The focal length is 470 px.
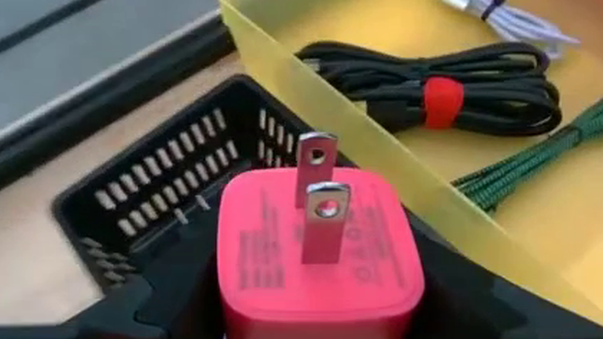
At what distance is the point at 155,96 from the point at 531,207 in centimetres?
22.6

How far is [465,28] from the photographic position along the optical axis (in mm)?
313

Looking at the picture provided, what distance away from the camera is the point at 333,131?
0.720ft

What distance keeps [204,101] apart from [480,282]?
172 mm

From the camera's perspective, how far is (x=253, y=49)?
0.247m

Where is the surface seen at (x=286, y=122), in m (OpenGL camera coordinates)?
(-0.008, 0.022, -0.217)

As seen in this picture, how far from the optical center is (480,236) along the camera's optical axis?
0.586ft

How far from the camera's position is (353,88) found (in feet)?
0.854

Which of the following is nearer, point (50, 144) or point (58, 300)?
point (58, 300)

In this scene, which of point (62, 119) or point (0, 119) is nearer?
point (62, 119)

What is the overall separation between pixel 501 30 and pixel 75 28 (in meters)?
1.723

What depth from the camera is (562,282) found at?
16.1 centimetres

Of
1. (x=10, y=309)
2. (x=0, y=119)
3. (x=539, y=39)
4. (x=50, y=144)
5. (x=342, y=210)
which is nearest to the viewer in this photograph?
(x=342, y=210)

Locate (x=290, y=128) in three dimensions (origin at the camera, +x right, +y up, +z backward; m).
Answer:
(-0.006, 0.019, -0.218)

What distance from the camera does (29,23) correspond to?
1677mm

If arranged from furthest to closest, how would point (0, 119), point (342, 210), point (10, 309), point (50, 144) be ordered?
1. point (0, 119)
2. point (50, 144)
3. point (10, 309)
4. point (342, 210)

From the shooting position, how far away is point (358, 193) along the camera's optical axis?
3.56 inches

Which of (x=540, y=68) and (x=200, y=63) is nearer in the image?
(x=540, y=68)

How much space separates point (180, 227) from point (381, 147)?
0.369 feet

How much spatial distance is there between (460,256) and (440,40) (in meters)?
0.250

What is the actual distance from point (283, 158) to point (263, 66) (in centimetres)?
5.2

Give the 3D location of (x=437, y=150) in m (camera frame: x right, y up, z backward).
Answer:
(0.074, 0.011, -0.264)

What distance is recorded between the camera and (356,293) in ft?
0.247
